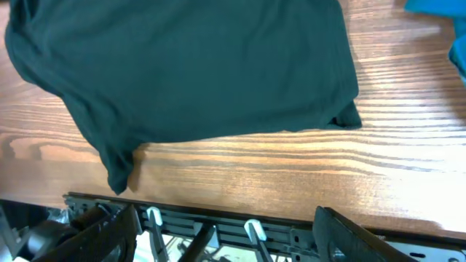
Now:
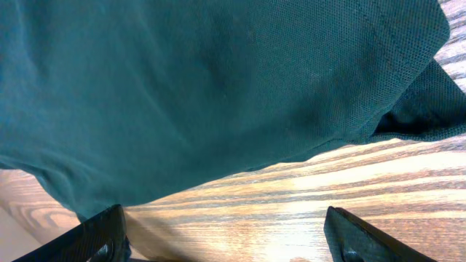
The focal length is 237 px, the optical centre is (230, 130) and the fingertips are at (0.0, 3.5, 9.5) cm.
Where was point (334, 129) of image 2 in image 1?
[315, 118]
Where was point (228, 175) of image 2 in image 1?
[250, 133]
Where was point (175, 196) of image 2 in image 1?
[200, 143]
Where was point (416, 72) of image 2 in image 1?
[347, 102]
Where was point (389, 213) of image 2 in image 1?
[322, 170]
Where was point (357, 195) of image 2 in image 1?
[310, 157]
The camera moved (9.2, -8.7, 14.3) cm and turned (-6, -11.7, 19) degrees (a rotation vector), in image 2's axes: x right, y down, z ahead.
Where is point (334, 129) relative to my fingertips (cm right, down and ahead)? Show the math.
Match in image 1: (315, 118)
Lens distortion: small
Without the rotation = (315, 118) rotated by (6, 11.7, -19) degrees = (362, 52)
Disparity in y = 52 - 129 = -77 px
Pixels from centre = 52 - 130 = -78 px
Depth = (focal length * move down - pixels from centre * move ahead) / disparity = (237 * (-8.7) - (-78) * 14.3) / (-77) = (-2061.9 - (-1115.4)) / (-77) = -946.5 / (-77) = 12.3 cm
Right of the camera = (x - centre x) * depth / focal length = (334 - 230) * 12.3 / 237 = 5.4 cm
Down from the camera = (y - centre y) * depth / focal length = (129 - 130) * 12.3 / 237 = -0.1 cm
Offset = (right, down, depth) - fingertips = (5.4, -0.1, 12.3) - (0.0, 3.5, 9.5) = (5.4, -3.6, 2.8) cm
Between the fingers? no
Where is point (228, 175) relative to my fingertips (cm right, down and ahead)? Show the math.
Match in image 1: (250, 133)
Lens distortion: small
Without the rotation = (250, 133) rotated by (6, 11.7, -19) degrees = (295, 93)
Disparity in y = 93 - 175 = -82 px
Pixels from centre = 93 - 130 = -37 px
Depth = (focal length * move down - pixels from centre * move ahead) / disparity = (237 * (-8.7) - (-37) * 14.3) / (-82) = (-2061.9 - (-529.1)) / (-82) = -1532.8 / (-82) = 18.7 cm
Right of the camera = (x - centre x) * depth / focal length = (228 - 230) * 18.7 / 237 = -0.2 cm
Down from the camera = (y - centre y) * depth / focal length = (175 - 130) * 18.7 / 237 = 3.6 cm
Offset = (right, down, depth) - fingertips = (-0.2, 3.6, 18.7) - (0.0, 3.5, 9.5) = (-0.2, 0.1, 9.2) cm
Between the fingers? no
